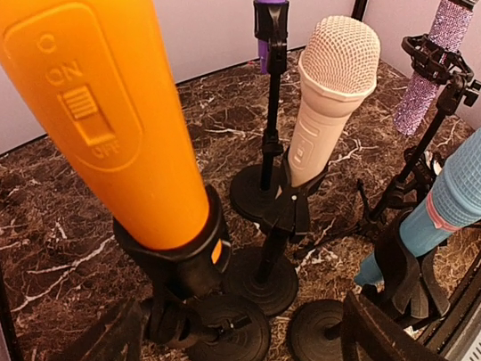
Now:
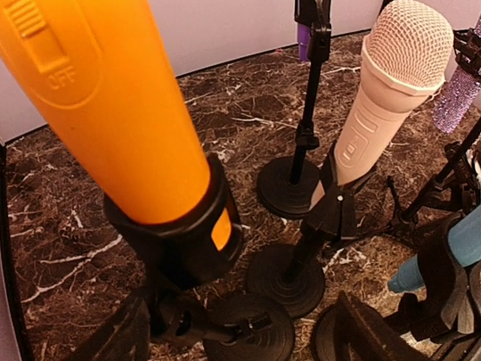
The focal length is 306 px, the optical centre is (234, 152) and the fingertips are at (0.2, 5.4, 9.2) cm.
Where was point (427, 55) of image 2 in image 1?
[351, 65]
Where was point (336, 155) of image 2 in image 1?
[289, 159]
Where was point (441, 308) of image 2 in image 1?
[393, 295]
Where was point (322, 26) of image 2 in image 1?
[277, 41]
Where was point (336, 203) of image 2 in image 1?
[290, 202]
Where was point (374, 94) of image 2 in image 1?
[311, 102]
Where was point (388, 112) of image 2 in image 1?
[327, 118]
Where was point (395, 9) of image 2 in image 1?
[322, 26]
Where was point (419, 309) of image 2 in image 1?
[376, 298]
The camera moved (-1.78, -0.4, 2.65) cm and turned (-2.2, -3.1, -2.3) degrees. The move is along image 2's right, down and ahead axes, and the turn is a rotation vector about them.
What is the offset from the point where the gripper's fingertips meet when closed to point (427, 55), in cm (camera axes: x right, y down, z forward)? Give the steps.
Match in image 1: (351, 65)
Lens distortion: too large to triangulate
Estimated depth: about 12.0 cm
Right of the camera: about 9.1 cm
Down from the camera: about -4.6 cm
Offset = (right, down, depth) - fingertips = (9.1, -4.6, 12.0) - (0.2, 5.4, 9.2) = (8.9, -10.0, 2.8) cm
Would closing now pinch that exact spot? no
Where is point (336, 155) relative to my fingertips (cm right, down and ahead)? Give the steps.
Match in image 1: (289, 159)
Lens distortion: too large to triangulate
Estimated depth: about 21.8 cm
Right of the camera: about 7.5 cm
Down from the camera: about 0.2 cm
Offset = (right, down, depth) - fingertips = (7.5, 0.2, 21.8) - (0.2, 5.4, 9.2) = (7.3, -5.2, 12.6) cm
Would closing now pinch that exact spot? no
